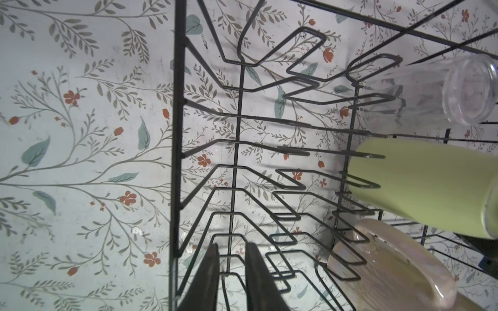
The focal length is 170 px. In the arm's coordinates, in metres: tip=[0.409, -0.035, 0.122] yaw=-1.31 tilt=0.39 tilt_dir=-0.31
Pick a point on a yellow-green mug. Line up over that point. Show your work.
Yellow-green mug: at (438, 180)
Spot straight below the gripper: (211, 184)
Error right in the picture ≈ 0.178 m
Error up in the picture ≈ 0.022 m
Picture right, in the arm's axes = (cos(yaw), sin(yaw)) = (cos(-1.31), sin(-1.31)) = (0.258, -0.966)
Picture up, in the arm's axes = (-sin(yaw), cos(yaw)) = (0.966, 0.258)
Move = error right × picture right + error up × picture up = 0.178 × (0.258, -0.966) + 0.022 × (0.966, 0.258) = (0.067, -0.166) m
Goal = tip + move = (0.409, -0.035) + (0.067, -0.166) = (0.476, -0.201) m
Length of the move = √(0.067² + (-0.166)²) = 0.179 m
Already lined up (within 0.02 m)? 0.179 ≥ 0.02, so no
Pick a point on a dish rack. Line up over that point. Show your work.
Dish rack: at (288, 185)
Spot straight below the gripper: (211, 184)
Error right in the picture ≈ 0.104 m
Error up in the picture ≈ -0.009 m
Picture right, in the arm's axes = (cos(yaw), sin(yaw)) = (cos(-1.31), sin(-1.31)) = (0.258, -0.966)
Picture up, in the arm's axes = (-sin(yaw), cos(yaw)) = (0.966, 0.258)
Move = error right × picture right + error up × picture up = 0.104 × (0.258, -0.966) + (-0.009) × (0.966, 0.258) = (0.018, -0.103) m
Goal = tip + move = (0.409, -0.035) + (0.018, -0.103) = (0.427, -0.138) m
Length of the move = √(0.018² + (-0.103)²) = 0.105 m
Already lined up (within 0.02 m)? 0.105 ≥ 0.02, so no
